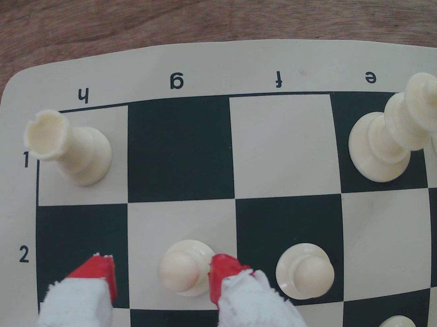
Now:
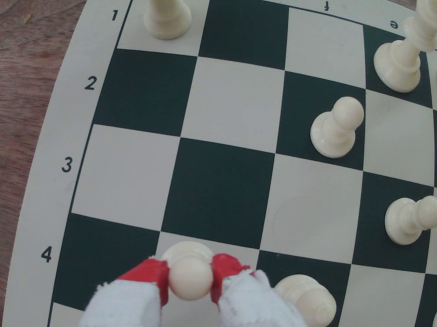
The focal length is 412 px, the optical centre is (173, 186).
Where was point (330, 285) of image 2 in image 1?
out of view
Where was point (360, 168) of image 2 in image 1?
[340, 297]
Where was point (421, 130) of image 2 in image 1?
[414, 222]
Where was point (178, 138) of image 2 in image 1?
[127, 309]
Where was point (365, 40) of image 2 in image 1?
[335, 118]
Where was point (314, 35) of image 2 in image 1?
[267, 133]
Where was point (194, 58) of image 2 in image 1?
[125, 205]
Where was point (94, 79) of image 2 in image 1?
[26, 249]
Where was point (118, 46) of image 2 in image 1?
[39, 203]
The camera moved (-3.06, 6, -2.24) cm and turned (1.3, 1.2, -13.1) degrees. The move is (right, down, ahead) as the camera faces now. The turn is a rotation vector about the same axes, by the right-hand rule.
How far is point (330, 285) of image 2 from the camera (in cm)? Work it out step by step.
Same point in image 1: out of view, so can't triangulate
Estimated depth: about 14.0 cm
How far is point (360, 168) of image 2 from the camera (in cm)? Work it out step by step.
Same point in image 1: (340, 297)
Lens distortion: too large to triangulate
Estimated depth: about 14.8 cm
